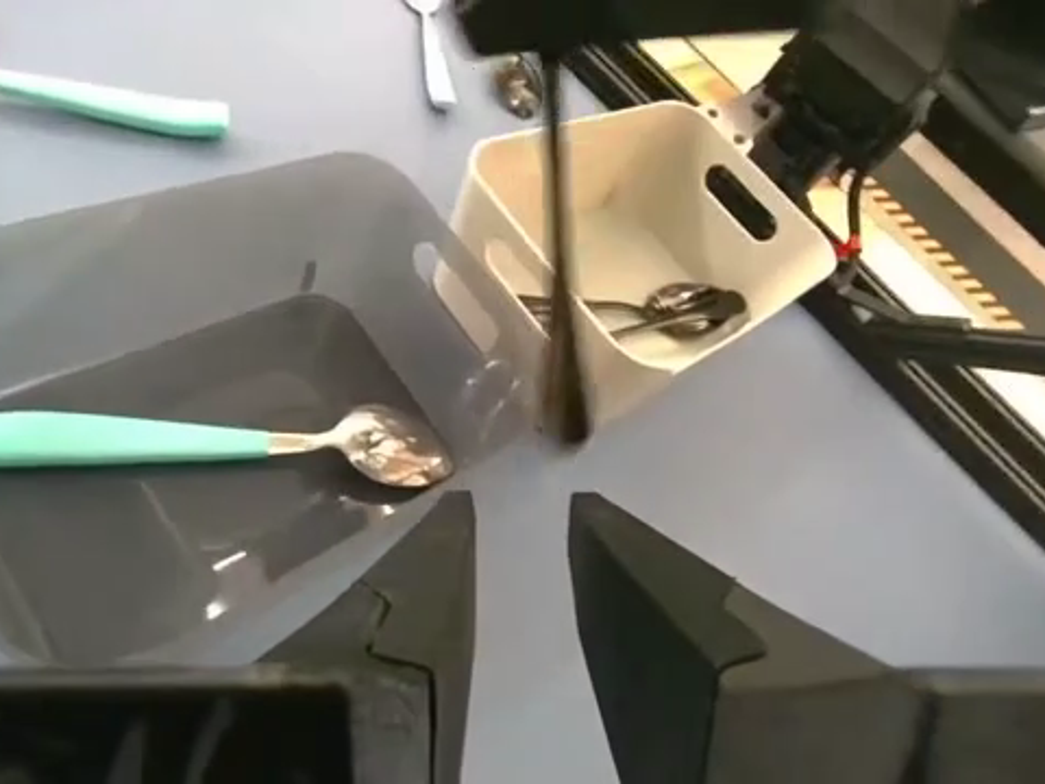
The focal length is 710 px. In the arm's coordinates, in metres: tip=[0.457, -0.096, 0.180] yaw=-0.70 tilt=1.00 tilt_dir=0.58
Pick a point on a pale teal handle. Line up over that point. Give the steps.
Pale teal handle: pixel (16, 438)
Going straight down, the gripper lands at: (284, 717)
Gap right in the image ~ -0.109 m
Gap up in the image ~ 0.082 m
Image right, in the arm's axes = (cos(yaw), sin(yaw)) = (cos(-0.70), sin(-0.70)) = (0.765, -0.644)
Image up, in the arm's axes = (-sin(yaw), cos(yaw)) = (0.644, 0.765)
Move = gap right * image right + gap up * image up = -0.109 * (0.765, -0.644) + 0.082 * (0.644, 0.765) = (-0.031, 0.133) m
Goal = tip + move = (0.457, -0.096) + (-0.031, 0.133) = (0.426, 0.037) m
Distance to move = sqrt((-0.031)**2 + 0.133**2) = 0.137 m
Lined up before the move (within 0.02 m)? 0.137 >= 0.02, so no
